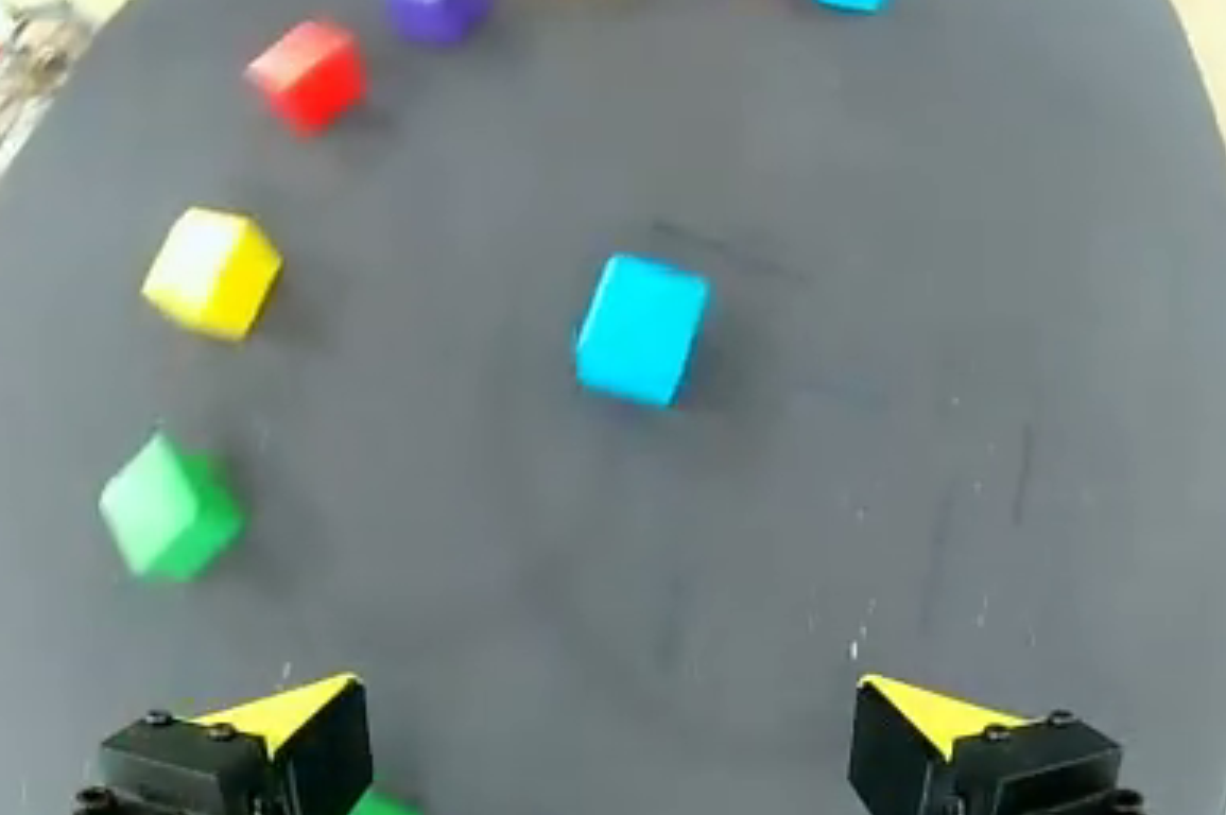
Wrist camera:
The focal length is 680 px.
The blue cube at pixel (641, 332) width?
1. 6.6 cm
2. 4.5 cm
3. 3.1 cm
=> 3
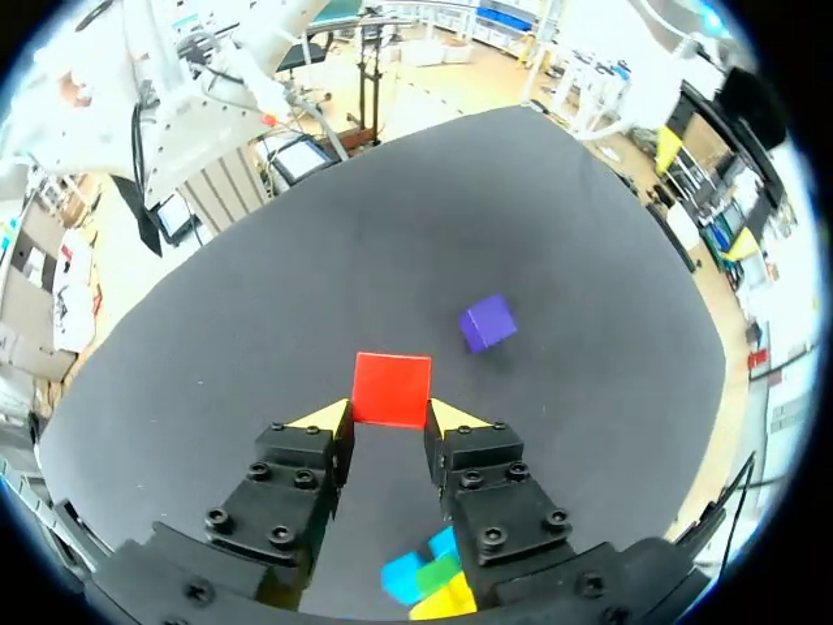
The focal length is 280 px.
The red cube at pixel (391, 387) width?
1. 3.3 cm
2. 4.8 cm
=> 1
